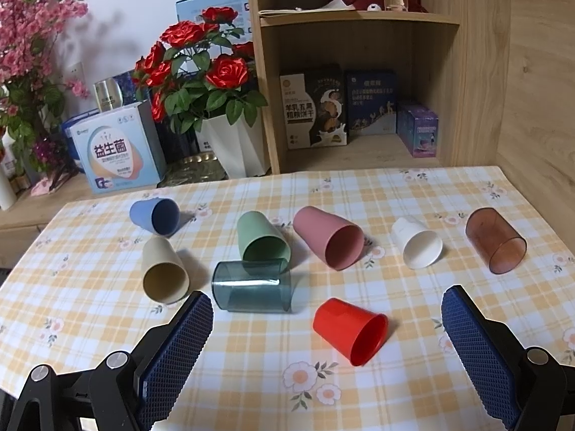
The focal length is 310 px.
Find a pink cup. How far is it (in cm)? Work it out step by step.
Pixel: (317, 226)
Opposite edges: (294, 218), (359, 255)
Span in pixels = √((359 − 294)² + (255 − 218)²) = 75 px
Real span ≈ 11.6 cm
Distance = focal length × real span / span in pixels = 310 × 11.6 / 75 = 47.9 cm
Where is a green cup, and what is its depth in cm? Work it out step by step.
Pixel: (255, 224)
Opposite edges: (238, 234), (284, 239)
Span in pixels = √((284 − 238)² + (239 − 234)²) = 46 px
Real span ≈ 6.9 cm
Distance = focal length × real span / span in pixels = 310 × 6.9 / 46 = 46.5 cm
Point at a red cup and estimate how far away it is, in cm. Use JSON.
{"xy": [356, 331], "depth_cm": 29.7}
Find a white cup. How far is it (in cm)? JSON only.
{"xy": [420, 247], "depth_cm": 45.0}
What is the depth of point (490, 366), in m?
0.072
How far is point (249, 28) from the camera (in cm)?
74.6
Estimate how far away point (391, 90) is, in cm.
87.6
